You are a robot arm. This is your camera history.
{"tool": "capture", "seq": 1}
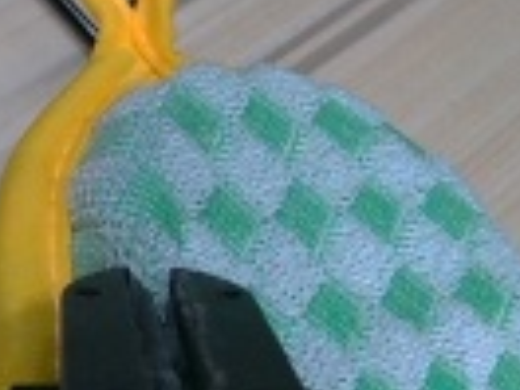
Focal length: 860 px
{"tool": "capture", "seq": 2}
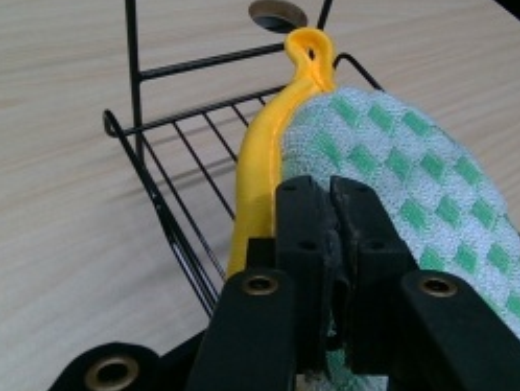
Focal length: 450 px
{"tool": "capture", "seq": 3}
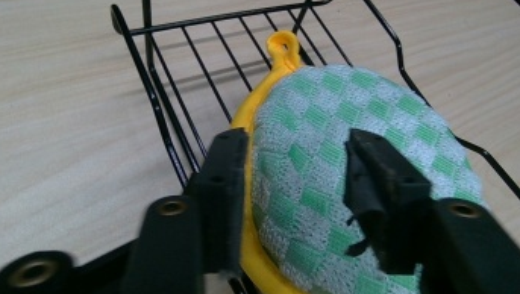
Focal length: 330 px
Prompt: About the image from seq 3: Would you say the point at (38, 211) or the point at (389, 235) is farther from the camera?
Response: the point at (38, 211)

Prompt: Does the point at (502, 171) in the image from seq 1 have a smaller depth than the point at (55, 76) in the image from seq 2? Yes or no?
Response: yes

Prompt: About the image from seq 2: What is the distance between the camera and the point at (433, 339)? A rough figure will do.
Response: approximately 6 cm

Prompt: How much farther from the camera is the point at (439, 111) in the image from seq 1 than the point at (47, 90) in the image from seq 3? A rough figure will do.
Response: 7 cm

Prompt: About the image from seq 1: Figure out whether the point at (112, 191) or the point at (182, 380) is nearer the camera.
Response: the point at (182, 380)

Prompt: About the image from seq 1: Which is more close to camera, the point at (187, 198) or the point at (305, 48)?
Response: the point at (187, 198)

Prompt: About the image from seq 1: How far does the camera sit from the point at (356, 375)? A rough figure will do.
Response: approximately 15 cm

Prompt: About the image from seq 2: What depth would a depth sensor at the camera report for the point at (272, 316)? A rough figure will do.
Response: approximately 7 cm

